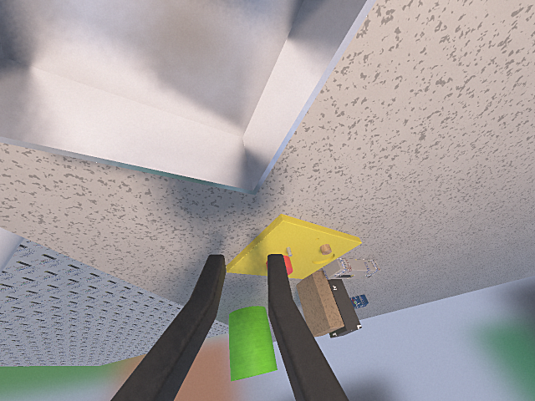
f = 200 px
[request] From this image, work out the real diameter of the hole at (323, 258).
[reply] Approximately 0.031 m.
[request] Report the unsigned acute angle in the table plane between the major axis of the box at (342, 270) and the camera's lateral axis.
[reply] Approximately 26°.
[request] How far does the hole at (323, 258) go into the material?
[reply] Approximately 0.004 m.
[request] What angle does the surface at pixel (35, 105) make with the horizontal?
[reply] Approximately 90°.
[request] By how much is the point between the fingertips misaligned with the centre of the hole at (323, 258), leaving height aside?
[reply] Approximately 0.173 m.
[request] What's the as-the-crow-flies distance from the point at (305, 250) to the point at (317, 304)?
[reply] Approximately 0.112 m.
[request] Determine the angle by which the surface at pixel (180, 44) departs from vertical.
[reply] Approximately 90°.
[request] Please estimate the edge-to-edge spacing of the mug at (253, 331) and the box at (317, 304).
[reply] Approximately 0.104 m.
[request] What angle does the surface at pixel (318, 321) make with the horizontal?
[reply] Approximately 90°.
